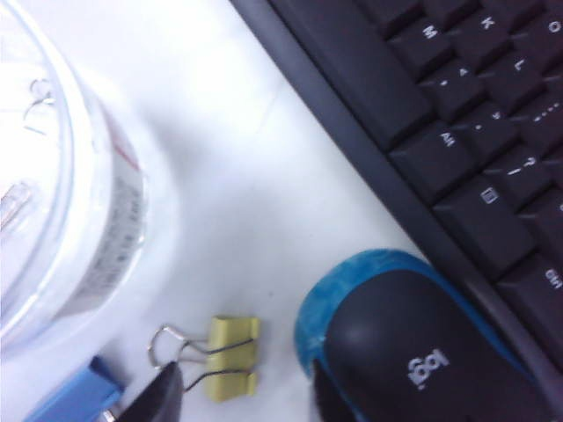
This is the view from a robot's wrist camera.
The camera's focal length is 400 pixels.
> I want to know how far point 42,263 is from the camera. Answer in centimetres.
Point 42,263 sits about 7.9 centimetres away.
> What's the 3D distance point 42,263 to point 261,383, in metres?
About 0.090 metres apart.
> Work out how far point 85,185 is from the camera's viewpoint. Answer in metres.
Depth: 0.087 metres.
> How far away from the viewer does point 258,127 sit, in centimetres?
Maybe 15.6 centimetres.
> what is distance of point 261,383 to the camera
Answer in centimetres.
14.1 centimetres from the camera.
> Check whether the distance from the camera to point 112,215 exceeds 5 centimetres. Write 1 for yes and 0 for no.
1
